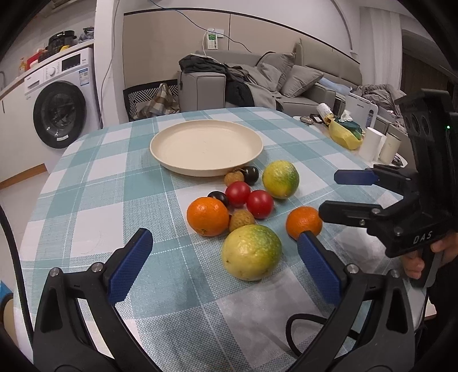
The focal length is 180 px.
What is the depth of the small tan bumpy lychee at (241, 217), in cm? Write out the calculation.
Real size ≈ 3.0 cm
Edge pixels: (229, 222), (252, 214)
Size in pixels = √((252 − 229)² + (222 − 214)²) = 24 px
Distance from the camera = focal length × real size ÷ size in pixels = 180 × 3.0 ÷ 24 = 22.5 cm
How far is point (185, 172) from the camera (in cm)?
28.7
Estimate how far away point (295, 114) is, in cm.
155.5
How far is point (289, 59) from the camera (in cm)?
147.3
